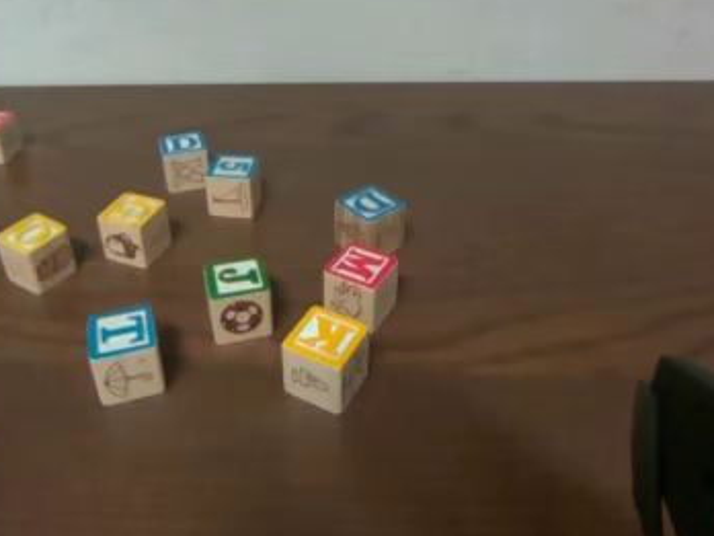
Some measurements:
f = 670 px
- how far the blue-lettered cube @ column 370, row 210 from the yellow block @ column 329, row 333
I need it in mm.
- about 102 mm
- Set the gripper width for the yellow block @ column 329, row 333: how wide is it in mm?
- about 29 mm
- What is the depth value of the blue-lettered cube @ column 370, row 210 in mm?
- about 383 mm
